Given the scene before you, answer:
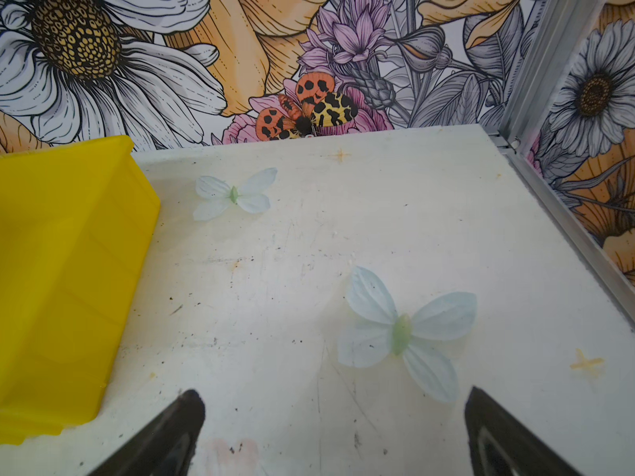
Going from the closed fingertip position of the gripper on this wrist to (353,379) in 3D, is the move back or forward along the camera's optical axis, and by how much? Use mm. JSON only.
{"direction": "forward", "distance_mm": 87}

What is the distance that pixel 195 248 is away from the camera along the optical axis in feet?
0.91

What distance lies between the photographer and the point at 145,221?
28.6 cm

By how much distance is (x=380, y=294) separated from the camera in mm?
218

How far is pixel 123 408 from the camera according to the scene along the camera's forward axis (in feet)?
0.62

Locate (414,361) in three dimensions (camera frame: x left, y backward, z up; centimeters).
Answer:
(-6.9, -18.1, -8.2)

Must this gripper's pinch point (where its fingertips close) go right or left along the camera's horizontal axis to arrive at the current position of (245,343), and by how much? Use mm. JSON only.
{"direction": "left", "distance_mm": 59}

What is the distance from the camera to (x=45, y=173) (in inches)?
11.22

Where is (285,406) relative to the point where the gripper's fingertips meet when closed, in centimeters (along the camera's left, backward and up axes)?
(2.5, -8.3, -5.1)

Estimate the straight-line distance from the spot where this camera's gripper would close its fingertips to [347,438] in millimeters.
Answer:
91

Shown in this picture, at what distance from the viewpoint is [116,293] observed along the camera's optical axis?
22.5 centimetres

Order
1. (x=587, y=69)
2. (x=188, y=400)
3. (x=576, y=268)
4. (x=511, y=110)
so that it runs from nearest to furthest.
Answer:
(x=188, y=400) → (x=576, y=268) → (x=587, y=69) → (x=511, y=110)

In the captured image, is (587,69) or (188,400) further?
(587,69)

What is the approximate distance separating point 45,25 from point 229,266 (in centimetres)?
34.7

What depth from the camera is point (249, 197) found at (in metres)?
0.32

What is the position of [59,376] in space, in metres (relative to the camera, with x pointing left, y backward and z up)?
(0.151, -0.163, -0.076)

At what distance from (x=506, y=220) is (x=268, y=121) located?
333 mm

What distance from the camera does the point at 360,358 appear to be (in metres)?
0.19

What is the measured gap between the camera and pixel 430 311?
203 millimetres

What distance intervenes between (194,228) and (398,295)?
0.725 feet

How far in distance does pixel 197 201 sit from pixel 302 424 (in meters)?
0.26

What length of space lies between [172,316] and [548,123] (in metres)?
0.48

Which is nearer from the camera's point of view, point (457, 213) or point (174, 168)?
point (457, 213)

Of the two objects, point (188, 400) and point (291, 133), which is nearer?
point (188, 400)

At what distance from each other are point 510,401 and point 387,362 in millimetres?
78

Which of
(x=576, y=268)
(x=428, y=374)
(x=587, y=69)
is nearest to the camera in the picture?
(x=428, y=374)

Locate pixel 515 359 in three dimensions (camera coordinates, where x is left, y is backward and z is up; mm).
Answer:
(-137, -173, -79)
